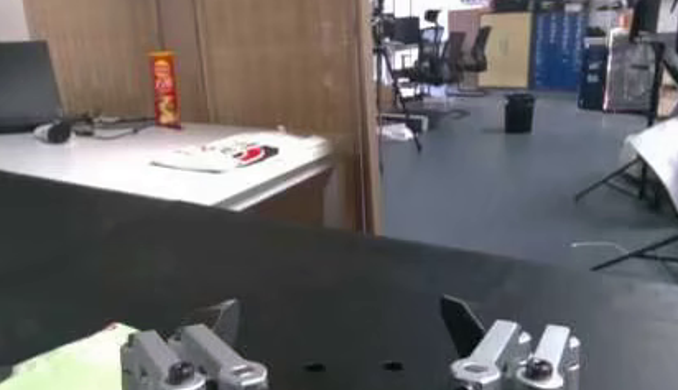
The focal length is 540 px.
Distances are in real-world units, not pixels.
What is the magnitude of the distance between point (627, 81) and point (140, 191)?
628.5cm

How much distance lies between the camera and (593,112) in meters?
6.10

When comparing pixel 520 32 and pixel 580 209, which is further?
pixel 520 32

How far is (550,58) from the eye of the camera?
7.41m

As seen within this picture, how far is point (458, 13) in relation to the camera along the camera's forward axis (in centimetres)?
726.4

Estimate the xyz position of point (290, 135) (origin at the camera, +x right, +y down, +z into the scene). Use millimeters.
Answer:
(-115, -139, 1267)

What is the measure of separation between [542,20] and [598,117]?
2.14 meters

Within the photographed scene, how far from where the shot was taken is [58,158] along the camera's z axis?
1.20m

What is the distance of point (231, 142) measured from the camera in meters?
1.22

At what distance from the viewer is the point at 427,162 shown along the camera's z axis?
436.8 centimetres

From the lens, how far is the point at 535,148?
15.012 ft

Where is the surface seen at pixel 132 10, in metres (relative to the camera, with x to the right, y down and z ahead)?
(-0.695, -0.618, 1.769)

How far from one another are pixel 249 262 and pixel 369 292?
0.16 m

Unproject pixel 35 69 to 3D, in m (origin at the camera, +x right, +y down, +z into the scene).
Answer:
(-0.881, -0.362, 1.515)

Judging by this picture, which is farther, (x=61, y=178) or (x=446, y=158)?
(x=446, y=158)

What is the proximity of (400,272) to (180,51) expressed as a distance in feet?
4.50

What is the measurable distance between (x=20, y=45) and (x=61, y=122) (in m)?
0.32

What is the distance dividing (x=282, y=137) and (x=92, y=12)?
3.277ft

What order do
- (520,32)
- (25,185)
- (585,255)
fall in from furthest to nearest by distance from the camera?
1. (520,32)
2. (585,255)
3. (25,185)

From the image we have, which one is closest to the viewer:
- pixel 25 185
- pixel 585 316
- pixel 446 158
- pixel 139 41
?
pixel 585 316

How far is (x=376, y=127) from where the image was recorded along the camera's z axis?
115.5 centimetres

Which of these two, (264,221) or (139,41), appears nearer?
(264,221)

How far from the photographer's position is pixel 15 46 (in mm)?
1484
